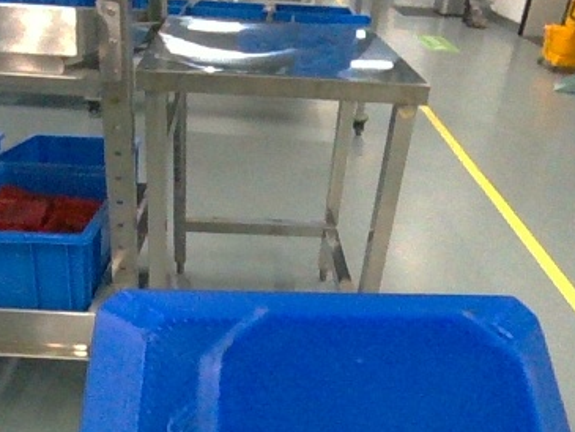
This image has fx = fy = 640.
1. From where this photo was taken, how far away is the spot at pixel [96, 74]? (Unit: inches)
42.6 inches.
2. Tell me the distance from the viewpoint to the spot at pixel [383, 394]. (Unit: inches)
2.5 inches.
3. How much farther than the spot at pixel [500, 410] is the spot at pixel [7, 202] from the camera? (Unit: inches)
56.7 inches.
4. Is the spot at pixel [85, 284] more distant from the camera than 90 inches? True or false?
False.
